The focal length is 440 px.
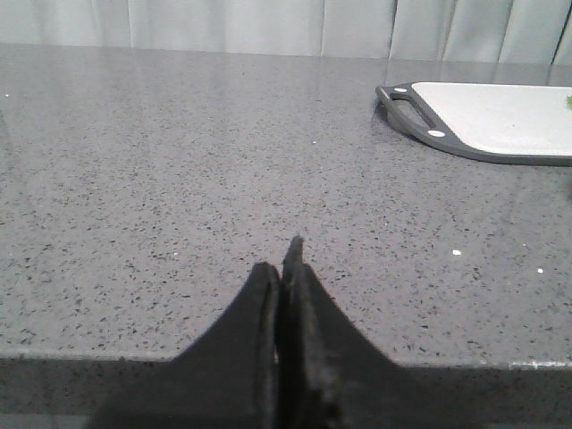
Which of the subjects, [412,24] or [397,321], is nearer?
[397,321]

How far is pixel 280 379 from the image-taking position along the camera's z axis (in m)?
0.100

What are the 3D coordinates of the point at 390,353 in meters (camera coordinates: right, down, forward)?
(0.044, 0.067, 0.186)

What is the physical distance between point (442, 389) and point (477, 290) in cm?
6.0

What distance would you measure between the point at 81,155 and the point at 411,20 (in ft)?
1.878

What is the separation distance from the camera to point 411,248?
25.5cm

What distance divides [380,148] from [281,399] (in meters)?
0.319

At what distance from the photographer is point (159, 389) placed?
61mm

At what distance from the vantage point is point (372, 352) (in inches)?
3.04

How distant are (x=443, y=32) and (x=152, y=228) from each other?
64.4 cm

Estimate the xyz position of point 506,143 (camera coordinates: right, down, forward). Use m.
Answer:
(0.195, -0.046, 0.392)

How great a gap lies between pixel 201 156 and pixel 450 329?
234 mm

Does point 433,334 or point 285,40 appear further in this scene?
point 285,40

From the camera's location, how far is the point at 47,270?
227 mm

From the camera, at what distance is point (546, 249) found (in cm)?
25.9

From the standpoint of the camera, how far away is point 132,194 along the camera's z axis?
0.986ft

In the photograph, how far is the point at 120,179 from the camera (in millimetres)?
320

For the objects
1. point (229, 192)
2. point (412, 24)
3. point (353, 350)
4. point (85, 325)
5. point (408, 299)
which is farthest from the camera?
point (412, 24)

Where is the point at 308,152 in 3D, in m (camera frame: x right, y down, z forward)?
(0.019, -0.036, 0.376)

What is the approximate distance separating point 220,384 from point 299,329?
3.0 centimetres

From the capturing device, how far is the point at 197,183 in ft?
1.040

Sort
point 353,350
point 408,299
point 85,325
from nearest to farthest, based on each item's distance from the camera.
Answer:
point 353,350 → point 85,325 → point 408,299

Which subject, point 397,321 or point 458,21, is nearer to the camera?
point 397,321
